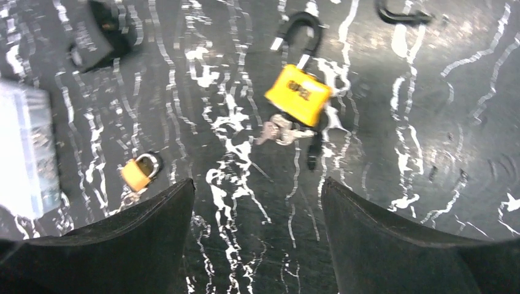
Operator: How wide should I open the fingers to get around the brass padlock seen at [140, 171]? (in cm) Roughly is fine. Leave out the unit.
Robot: 4
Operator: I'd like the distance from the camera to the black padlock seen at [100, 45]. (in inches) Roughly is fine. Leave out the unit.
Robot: 11
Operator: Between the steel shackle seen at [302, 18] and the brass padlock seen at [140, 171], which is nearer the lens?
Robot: steel shackle
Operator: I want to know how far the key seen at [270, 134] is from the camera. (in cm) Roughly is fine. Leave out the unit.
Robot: 25
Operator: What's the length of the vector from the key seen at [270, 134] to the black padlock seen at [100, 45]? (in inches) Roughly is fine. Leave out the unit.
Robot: 8
